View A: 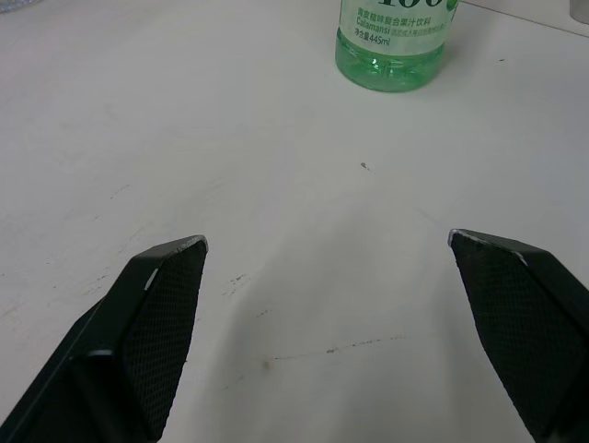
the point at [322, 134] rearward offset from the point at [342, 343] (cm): 5.6
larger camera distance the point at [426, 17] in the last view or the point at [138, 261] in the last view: point at [426, 17] in the last view
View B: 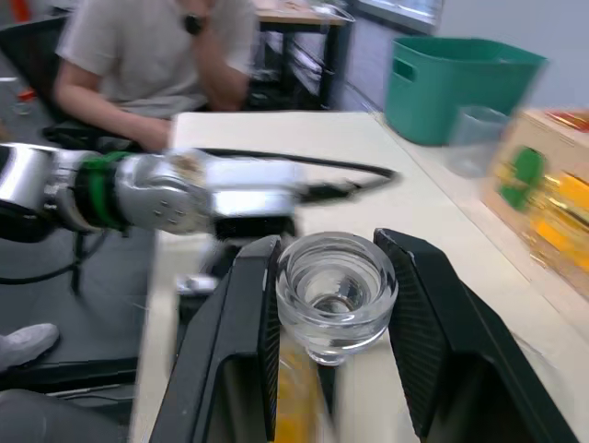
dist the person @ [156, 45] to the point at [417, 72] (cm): 62.4
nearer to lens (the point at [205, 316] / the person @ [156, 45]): point at [205, 316]
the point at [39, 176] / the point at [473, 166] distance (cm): 54.2
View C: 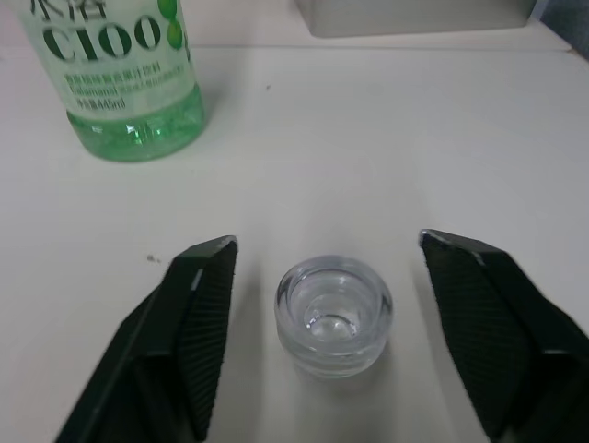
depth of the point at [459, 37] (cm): 26.6
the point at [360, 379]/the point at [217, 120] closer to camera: point at [360, 379]
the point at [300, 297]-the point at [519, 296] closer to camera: point at [519, 296]
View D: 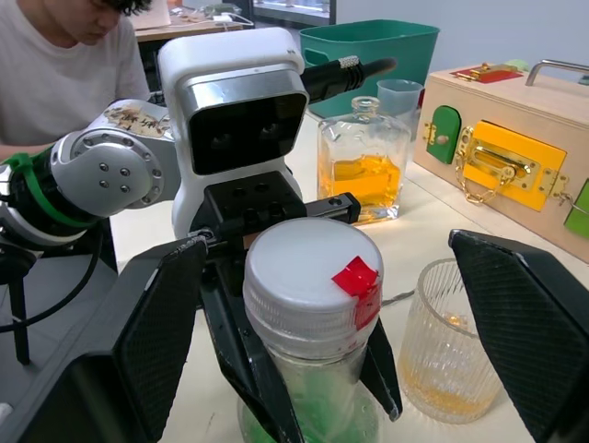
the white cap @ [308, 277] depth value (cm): 9.1
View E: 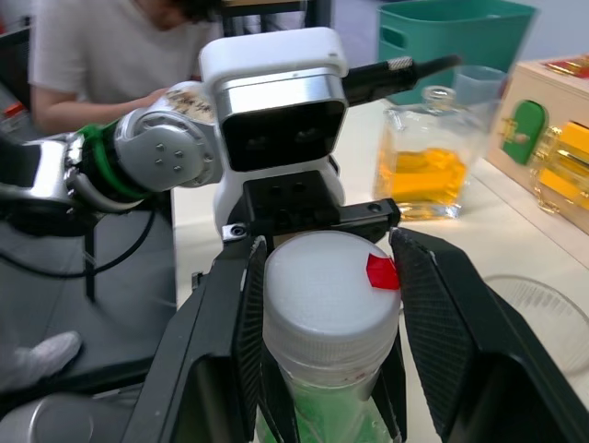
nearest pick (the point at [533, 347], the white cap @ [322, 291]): point at [533, 347]
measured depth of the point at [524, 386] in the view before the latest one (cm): 7.2
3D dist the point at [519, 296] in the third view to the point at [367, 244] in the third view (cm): 5.8
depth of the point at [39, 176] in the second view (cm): 25.9
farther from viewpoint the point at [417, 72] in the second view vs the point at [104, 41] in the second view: point at [104, 41] in the second view
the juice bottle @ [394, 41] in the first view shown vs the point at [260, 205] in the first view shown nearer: point at [260, 205] in the first view shown
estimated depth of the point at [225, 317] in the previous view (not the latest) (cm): 12.8
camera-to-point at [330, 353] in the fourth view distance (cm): 9.4
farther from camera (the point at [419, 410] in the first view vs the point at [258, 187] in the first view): point at [258, 187] in the first view
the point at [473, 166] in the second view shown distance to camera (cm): 54.6
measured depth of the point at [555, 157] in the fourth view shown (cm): 36.7
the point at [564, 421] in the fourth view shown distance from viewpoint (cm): 6.2
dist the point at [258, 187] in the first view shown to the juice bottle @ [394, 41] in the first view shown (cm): 10.6
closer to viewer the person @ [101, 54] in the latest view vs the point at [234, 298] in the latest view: point at [234, 298] in the latest view
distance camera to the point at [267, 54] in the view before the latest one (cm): 11.5
